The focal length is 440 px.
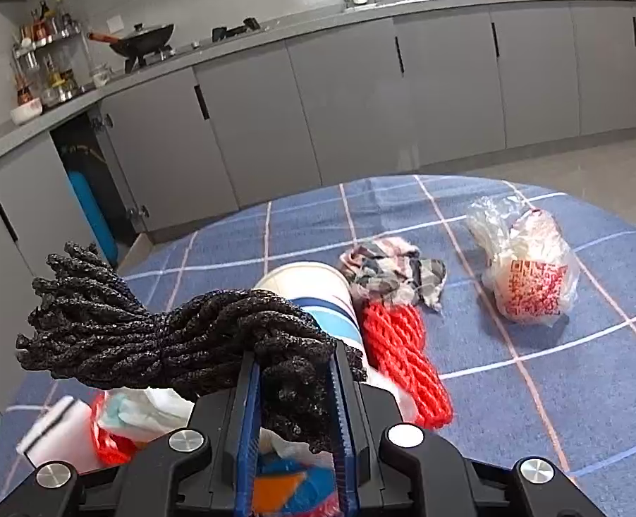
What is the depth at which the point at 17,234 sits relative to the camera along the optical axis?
1027mm

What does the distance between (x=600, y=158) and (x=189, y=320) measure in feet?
7.084

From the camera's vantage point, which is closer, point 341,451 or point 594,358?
point 341,451

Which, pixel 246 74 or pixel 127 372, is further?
pixel 246 74

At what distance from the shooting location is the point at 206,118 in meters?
1.685

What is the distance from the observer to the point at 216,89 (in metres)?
1.627

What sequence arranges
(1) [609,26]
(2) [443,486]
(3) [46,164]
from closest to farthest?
(2) [443,486] < (3) [46,164] < (1) [609,26]

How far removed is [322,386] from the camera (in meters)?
0.108

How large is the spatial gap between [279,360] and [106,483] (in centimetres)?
5.3

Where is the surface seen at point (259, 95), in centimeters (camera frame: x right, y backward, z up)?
(-22.7, -165.2, 65.3)

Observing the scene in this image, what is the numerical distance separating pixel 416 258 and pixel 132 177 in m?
1.748

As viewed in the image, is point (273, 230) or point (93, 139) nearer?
point (273, 230)

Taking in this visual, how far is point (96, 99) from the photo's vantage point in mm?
1535

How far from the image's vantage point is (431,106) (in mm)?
1701

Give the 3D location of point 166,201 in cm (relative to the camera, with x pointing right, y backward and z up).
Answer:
(-67.8, -186.8, 25.7)

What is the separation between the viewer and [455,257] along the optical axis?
0.369 m

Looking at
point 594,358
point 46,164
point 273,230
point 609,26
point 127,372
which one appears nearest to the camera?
point 127,372

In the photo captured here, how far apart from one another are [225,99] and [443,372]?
162.0 centimetres

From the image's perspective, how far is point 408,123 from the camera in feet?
5.709

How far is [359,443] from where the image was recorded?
75 mm

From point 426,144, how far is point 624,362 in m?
1.688

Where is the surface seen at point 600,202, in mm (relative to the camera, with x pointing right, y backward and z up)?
(1092, -1415, 205)

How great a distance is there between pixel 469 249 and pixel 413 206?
99mm
